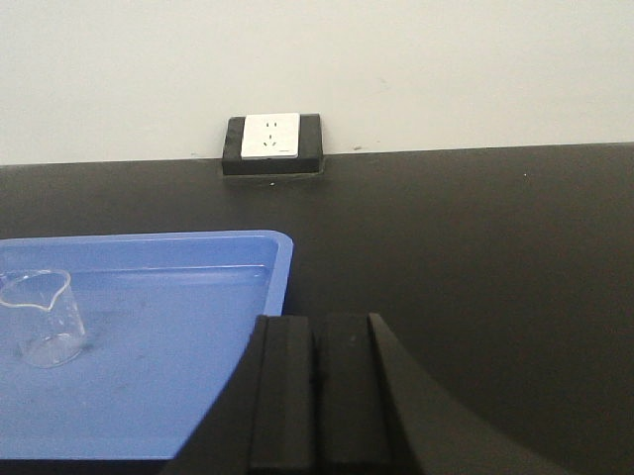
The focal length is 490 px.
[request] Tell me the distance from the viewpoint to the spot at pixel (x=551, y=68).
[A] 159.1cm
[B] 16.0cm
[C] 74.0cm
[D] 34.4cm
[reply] C
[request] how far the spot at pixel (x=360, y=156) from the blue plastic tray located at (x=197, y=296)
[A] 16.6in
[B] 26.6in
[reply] A
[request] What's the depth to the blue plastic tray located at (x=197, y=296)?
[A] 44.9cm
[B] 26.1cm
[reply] A
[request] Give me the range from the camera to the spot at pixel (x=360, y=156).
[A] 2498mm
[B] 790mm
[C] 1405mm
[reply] B
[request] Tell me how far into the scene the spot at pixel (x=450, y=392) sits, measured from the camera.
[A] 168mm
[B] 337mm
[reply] B
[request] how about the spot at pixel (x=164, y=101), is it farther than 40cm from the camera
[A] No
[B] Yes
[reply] B
